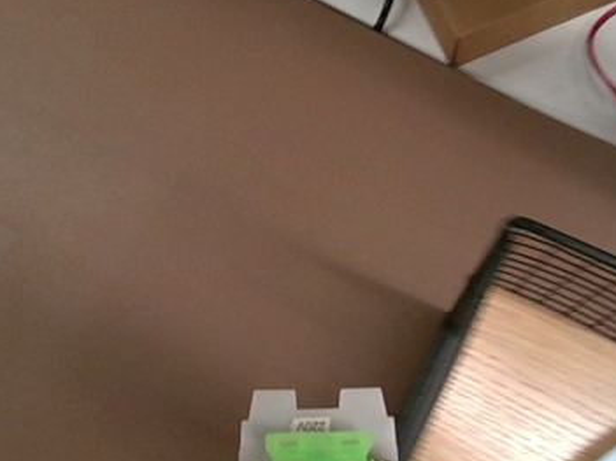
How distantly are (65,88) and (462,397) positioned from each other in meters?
0.399

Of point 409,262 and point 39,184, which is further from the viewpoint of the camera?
point 39,184

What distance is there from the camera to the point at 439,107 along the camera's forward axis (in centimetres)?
50.4

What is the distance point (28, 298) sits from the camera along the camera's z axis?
505mm

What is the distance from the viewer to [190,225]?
19.85 inches

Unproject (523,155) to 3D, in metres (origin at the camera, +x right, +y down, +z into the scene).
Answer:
(0.158, -0.055, 0.488)

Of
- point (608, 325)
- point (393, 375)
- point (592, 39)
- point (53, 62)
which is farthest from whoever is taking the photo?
point (53, 62)

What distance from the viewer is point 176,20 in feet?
1.797

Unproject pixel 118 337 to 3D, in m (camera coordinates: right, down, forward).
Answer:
(-0.133, 0.076, 0.490)

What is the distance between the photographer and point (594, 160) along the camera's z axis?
18.91 inches

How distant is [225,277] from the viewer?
49.2cm

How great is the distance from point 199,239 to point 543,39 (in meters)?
0.302

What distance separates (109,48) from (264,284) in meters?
0.228

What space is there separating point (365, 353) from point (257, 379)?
3.04 inches

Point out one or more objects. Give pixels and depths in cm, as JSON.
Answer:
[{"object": "small wooden tray", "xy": [536, 400], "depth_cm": 29.5}, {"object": "red button", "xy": [318, 437], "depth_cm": 14.8}]

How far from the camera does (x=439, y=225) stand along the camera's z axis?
0.482 m

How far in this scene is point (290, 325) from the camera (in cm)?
47.7

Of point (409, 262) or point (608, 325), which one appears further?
point (409, 262)
